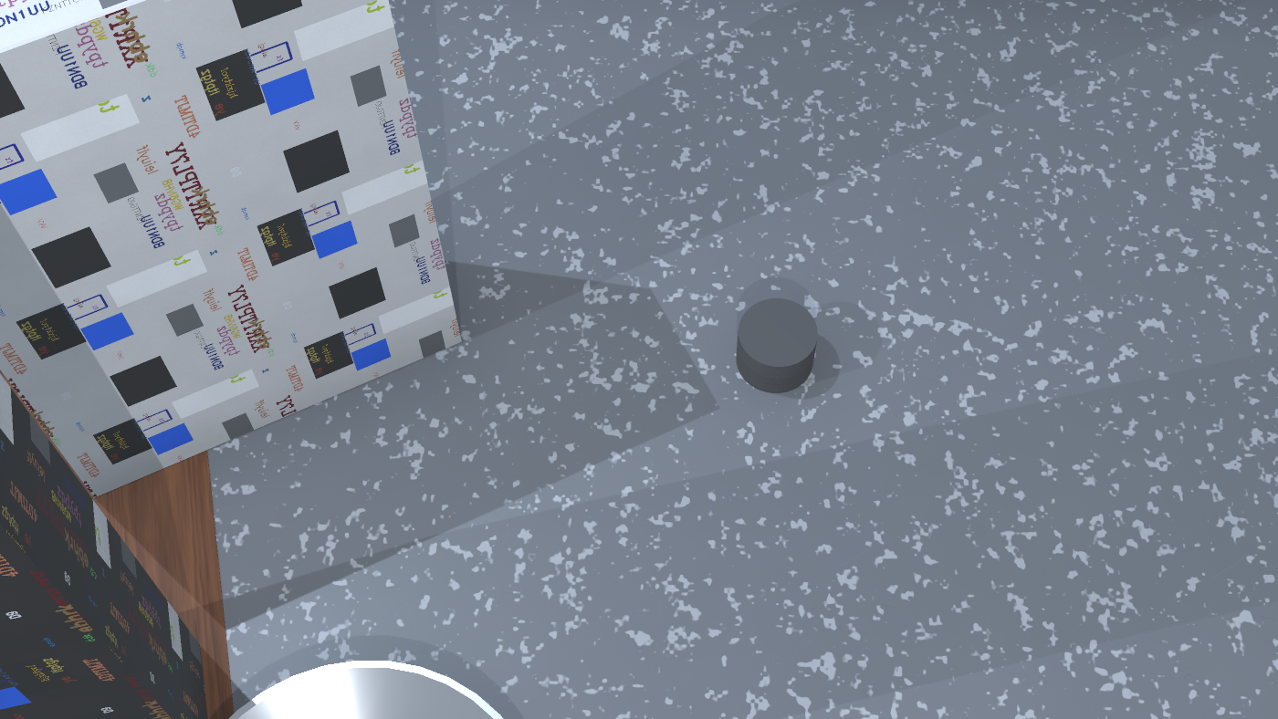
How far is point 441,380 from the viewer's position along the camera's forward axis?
0.783 metres

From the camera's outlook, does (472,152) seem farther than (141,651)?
Yes

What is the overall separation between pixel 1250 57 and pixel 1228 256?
129 mm

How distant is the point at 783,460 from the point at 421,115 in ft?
0.883

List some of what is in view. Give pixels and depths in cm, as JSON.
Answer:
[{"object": "cylinder", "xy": [776, 345], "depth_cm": 76.0}]

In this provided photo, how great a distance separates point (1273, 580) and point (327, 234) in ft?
1.438

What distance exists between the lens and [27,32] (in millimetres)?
521

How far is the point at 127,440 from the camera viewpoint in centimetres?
72.8

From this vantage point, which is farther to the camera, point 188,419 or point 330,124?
point 188,419

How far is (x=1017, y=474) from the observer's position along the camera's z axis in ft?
2.479

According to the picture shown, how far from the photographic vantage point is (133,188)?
59.8cm

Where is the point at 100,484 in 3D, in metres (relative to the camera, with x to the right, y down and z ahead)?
(-0.244, 0.057, 0.748)

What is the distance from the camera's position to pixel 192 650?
70.1 cm

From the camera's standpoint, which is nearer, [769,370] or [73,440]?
[73,440]

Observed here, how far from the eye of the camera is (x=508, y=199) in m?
0.833

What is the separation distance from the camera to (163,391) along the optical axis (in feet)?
2.333

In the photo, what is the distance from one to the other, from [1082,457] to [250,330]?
14.90 inches

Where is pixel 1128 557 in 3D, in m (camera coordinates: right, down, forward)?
(0.219, 0.088, 0.735)
